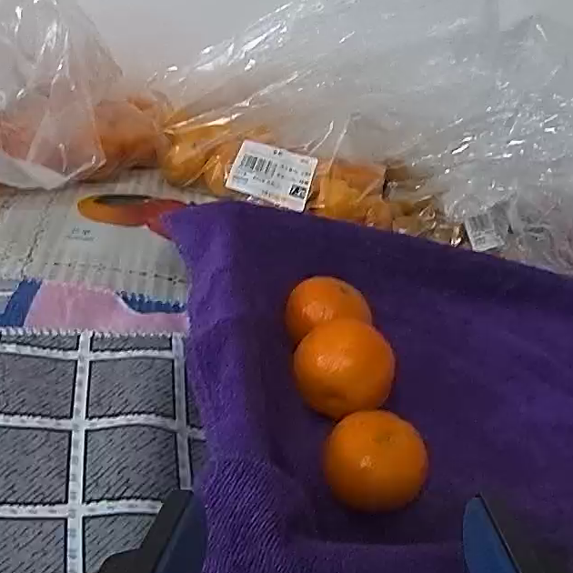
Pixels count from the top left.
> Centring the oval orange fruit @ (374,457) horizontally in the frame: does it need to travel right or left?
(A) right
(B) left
B
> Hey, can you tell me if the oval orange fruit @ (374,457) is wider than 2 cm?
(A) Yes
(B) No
A
